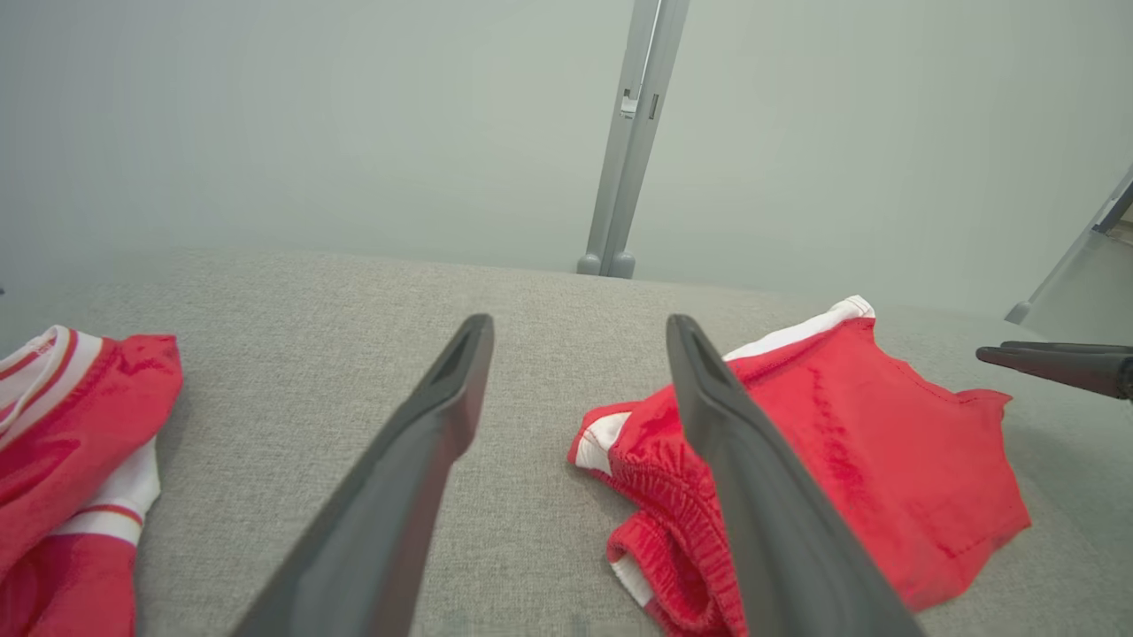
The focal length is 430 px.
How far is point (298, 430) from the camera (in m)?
0.222
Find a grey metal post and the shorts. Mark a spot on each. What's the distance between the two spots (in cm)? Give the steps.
Grey metal post: pixel (621, 131), depth ≈ 64.0 cm
Shorts: pixel (885, 461), depth ≈ 23.5 cm
Offset in the image plane ≈ 35.8 cm
Depth offset = 64.0 − 23.5 = 40.5 cm
Total distance = √(offset in the image plane² + depth offset²) = √(35.8² + 40.5²) = 54.1 cm
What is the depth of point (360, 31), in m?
0.527
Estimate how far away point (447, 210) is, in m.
0.673
